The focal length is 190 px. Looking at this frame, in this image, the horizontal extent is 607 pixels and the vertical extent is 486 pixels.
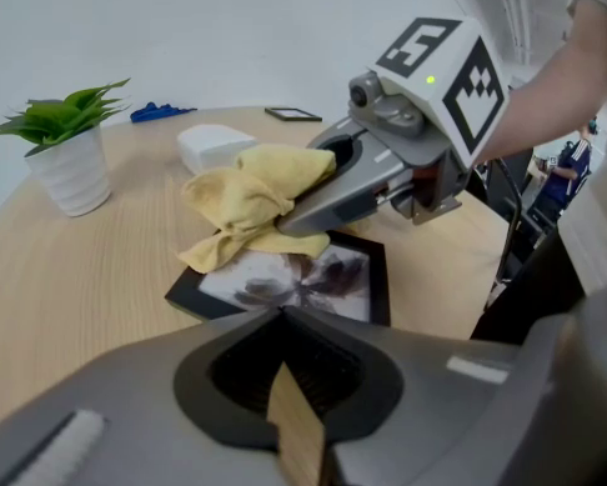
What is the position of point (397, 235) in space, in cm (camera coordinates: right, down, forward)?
(11.2, -0.7, 21.7)

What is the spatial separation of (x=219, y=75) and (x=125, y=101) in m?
0.42

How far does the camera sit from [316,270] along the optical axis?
15.4 centimetres

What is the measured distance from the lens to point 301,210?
13.4cm

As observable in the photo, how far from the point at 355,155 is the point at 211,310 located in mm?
150

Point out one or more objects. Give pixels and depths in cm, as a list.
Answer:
- cloth [244,201]: 10.8 cm

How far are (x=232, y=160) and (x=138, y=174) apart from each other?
174mm

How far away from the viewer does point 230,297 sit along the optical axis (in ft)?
0.41

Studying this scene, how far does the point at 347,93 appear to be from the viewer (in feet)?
2.90

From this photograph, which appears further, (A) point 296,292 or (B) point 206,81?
(B) point 206,81

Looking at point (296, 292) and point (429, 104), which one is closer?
point (429, 104)

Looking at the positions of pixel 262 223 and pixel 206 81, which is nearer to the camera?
pixel 262 223

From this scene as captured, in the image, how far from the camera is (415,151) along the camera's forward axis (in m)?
0.10

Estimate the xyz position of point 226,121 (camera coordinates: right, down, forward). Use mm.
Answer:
(-234, -379, 481)

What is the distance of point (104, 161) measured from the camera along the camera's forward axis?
0.15m

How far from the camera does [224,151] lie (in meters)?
0.21

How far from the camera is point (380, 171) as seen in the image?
0.11 metres

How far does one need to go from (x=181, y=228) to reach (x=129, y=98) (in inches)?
32.54
